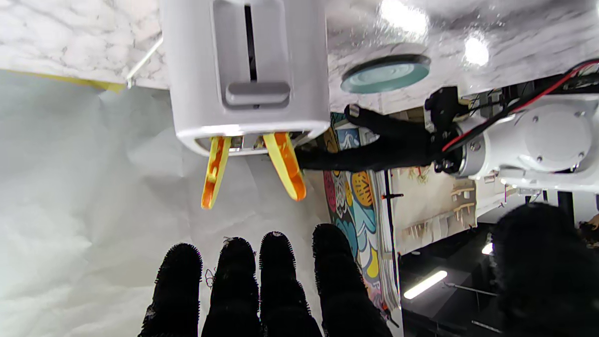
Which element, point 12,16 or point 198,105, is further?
point 12,16

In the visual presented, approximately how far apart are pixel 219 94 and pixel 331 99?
636 mm

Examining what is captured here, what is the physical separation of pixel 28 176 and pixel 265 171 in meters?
0.664

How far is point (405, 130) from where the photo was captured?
342mm

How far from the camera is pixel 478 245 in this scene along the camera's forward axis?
512.6 centimetres

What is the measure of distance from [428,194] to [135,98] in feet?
10.166

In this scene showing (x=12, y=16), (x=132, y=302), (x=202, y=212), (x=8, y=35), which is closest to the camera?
(x=12, y=16)

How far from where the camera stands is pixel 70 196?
662 mm

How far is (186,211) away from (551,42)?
0.964 metres

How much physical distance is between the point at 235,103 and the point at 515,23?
1.603ft

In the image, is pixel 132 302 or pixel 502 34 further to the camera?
pixel 132 302

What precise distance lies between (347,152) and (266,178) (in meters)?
0.698

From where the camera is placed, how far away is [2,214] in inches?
21.44

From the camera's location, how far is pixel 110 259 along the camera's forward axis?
71.7 cm

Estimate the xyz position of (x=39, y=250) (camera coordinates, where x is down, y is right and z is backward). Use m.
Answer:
(0.191, -0.604, -0.601)

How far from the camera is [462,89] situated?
2.688 feet

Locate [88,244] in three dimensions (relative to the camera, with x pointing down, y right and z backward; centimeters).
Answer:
(20.0, -55.7, -69.2)

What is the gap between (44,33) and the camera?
33.1 centimetres

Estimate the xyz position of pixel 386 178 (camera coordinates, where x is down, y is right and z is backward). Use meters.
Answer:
(0.055, 0.460, -1.473)

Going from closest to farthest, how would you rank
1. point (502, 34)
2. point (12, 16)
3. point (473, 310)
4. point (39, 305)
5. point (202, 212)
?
point (12, 16) → point (502, 34) → point (39, 305) → point (202, 212) → point (473, 310)

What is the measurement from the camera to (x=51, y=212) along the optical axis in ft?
2.048

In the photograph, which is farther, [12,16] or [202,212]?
[202,212]

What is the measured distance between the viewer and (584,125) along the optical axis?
12.26 inches
